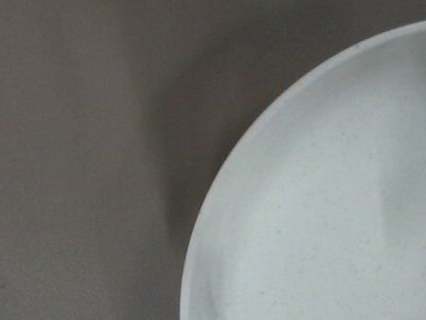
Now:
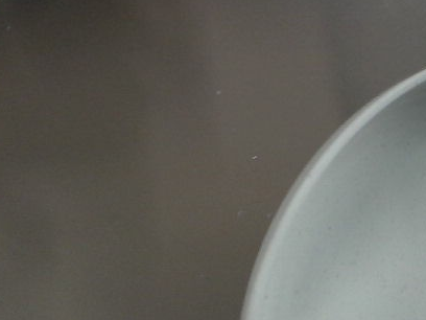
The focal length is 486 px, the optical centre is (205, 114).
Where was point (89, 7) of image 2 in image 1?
out of view
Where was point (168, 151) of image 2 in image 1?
out of view
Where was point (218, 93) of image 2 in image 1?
out of view
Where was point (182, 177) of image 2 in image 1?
out of view
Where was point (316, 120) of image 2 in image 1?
out of view
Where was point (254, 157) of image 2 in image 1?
out of view
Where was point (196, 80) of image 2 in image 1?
out of view
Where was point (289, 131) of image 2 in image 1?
out of view
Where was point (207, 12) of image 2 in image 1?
out of view
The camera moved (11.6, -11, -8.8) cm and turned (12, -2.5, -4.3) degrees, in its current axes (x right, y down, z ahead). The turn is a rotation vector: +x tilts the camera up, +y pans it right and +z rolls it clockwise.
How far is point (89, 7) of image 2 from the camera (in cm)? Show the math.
Match in image 1: out of view, so can't triangulate
Depth by eye ≈ 28.6 cm
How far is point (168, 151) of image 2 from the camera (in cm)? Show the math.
Match in image 1: out of view, so can't triangulate
Depth by eye ≈ 28.1 cm
